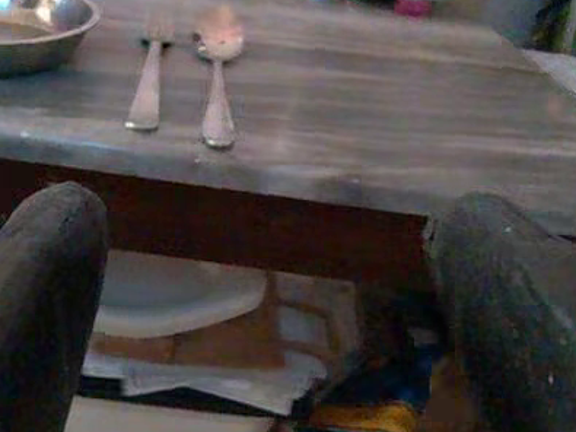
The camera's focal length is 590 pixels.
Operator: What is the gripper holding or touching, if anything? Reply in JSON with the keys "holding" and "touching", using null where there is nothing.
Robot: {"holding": null, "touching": null}
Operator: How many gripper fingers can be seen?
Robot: Two gripper fingers.
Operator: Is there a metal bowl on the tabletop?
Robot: Yes, a metal bowl is partly visible at the top left.
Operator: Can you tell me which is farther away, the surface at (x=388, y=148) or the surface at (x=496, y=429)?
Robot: the surface at (x=388, y=148)
